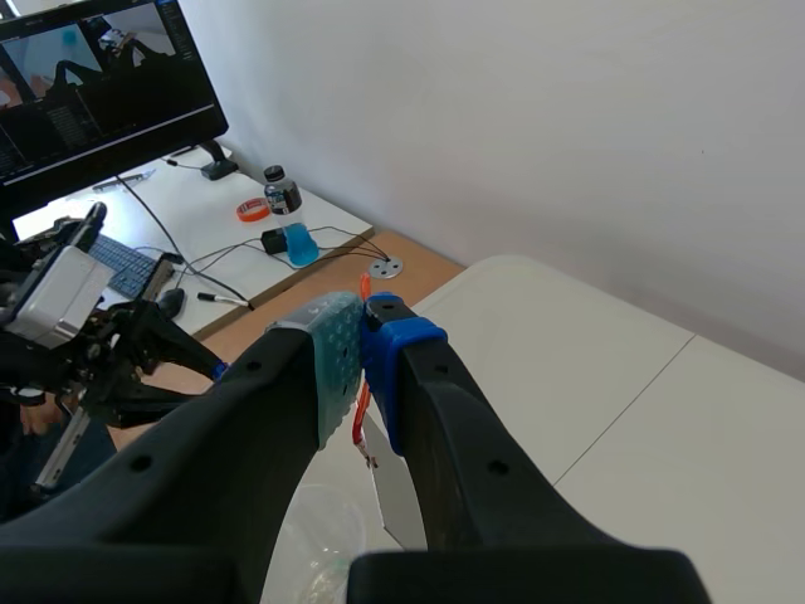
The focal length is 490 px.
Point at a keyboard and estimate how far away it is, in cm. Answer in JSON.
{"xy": [132, 267], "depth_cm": 119.6}
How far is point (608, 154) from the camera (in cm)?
63.3
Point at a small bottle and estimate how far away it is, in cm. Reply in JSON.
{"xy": [283, 195], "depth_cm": 99.9}
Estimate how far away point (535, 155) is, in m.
0.73
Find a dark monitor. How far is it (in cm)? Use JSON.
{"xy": [107, 91], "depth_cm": 116.3}
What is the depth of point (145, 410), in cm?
29.7
